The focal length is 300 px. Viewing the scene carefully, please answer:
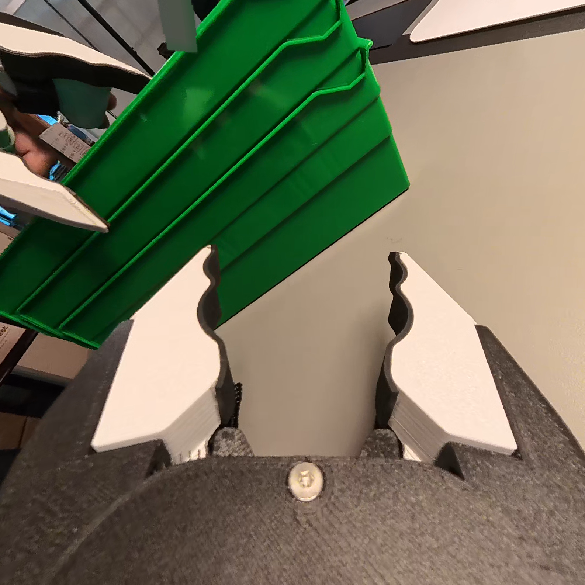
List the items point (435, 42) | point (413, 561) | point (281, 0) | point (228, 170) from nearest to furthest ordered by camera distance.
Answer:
point (413, 561) < point (281, 0) < point (228, 170) < point (435, 42)

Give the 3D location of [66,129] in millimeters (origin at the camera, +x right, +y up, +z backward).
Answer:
(-1640, 1207, -2212)

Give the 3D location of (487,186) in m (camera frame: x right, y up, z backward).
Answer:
(0.124, 0.067, -0.177)

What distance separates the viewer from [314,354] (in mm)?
202

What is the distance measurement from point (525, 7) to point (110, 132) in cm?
33.6

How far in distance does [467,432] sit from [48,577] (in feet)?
0.24

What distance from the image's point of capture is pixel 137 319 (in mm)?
92

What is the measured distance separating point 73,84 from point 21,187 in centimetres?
11.1

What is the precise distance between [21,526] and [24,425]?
8.632ft

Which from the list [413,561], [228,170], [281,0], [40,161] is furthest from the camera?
[40,161]

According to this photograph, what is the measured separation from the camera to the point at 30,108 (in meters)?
0.21

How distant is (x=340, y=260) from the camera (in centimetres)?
22.8

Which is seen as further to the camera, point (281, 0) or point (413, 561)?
point (281, 0)

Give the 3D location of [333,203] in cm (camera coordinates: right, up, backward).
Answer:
(3.1, 6.6, -21.1)

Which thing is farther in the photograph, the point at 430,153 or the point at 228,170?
the point at 430,153

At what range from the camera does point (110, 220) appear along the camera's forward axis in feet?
0.60

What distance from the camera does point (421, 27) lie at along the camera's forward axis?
319 millimetres

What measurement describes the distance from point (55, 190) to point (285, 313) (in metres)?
0.16

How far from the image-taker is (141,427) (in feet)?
0.21

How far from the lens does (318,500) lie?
5.0 centimetres

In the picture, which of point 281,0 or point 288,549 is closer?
point 288,549

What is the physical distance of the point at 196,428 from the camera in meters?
0.07
